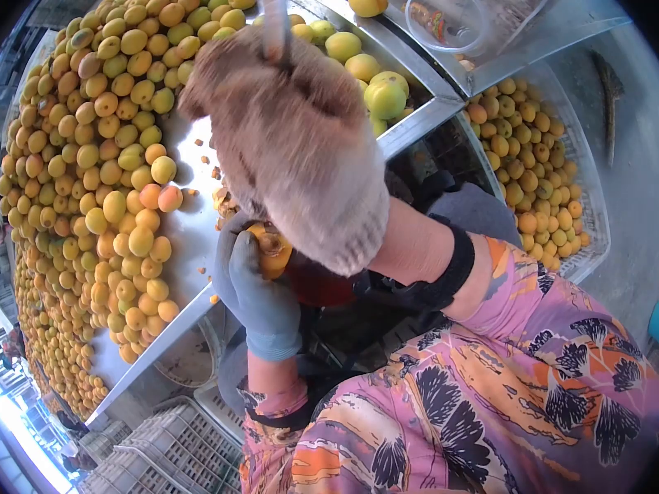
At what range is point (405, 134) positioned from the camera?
235 mm

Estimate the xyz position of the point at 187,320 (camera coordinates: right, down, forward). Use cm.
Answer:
(-20.4, 10.4, 31.1)

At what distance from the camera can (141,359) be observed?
360 mm

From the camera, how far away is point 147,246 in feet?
1.012

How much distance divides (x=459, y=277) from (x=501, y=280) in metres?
0.042

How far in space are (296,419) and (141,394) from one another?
5.340ft

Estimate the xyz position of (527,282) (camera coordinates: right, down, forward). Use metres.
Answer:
(0.156, 0.026, 0.153)

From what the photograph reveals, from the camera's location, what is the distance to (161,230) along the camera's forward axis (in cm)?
35.4

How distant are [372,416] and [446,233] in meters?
0.168

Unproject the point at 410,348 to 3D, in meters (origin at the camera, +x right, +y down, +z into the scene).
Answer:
(0.087, 0.109, 0.248)

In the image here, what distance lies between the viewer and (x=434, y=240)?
139mm

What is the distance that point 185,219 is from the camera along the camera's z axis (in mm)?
341

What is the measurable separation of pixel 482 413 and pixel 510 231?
6.96 inches

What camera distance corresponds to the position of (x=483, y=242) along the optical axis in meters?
0.165

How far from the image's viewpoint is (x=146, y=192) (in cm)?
31.1

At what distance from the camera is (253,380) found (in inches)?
9.05

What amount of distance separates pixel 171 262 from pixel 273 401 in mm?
281
